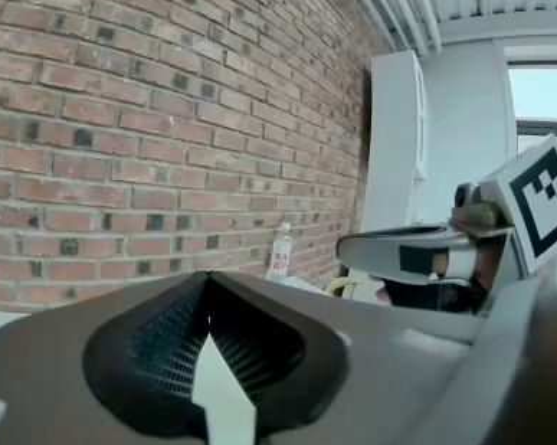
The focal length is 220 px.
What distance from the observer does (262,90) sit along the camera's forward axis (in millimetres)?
600

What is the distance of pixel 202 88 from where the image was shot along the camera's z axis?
450 mm

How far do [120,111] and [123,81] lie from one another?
6.8cm

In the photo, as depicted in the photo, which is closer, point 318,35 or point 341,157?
point 318,35

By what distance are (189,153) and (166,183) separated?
9.5 centimetres

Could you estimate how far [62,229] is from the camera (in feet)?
0.998

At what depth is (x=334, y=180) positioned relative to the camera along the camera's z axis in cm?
107.2

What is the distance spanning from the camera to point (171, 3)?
0.311 meters

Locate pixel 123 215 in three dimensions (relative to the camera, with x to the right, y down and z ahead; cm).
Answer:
(-33.3, -0.2, 39.7)

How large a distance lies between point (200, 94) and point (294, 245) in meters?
0.676

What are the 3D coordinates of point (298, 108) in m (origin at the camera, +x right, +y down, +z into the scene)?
(0.093, -0.413, 0.751)

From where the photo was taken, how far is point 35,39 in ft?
0.453

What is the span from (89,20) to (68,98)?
184 millimetres

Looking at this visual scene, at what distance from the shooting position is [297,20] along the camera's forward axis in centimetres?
65.3

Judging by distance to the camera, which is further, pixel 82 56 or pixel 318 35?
pixel 318 35

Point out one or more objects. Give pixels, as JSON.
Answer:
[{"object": "sheet", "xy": [225, 418]}]

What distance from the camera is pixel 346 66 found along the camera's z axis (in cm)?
99.1

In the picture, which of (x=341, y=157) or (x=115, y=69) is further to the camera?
(x=341, y=157)
